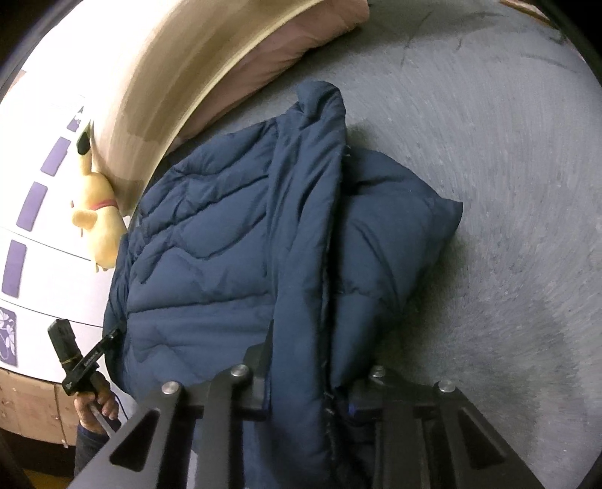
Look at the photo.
What's the distance from my viewpoint to the point at [198, 416]? Use millimeters.
63
Which is the more faraway one, the point at [202, 324] or the point at [264, 78]?
point at [264, 78]
Range to the point at [198, 211]? Use millimeters.
195
depth of the point at [418, 391]
Use millimeters.
65
Distance of the point at [219, 123] from the lens? Use millimeters.
385
What's the depth to the point at [386, 116]? Use millimeters.
175
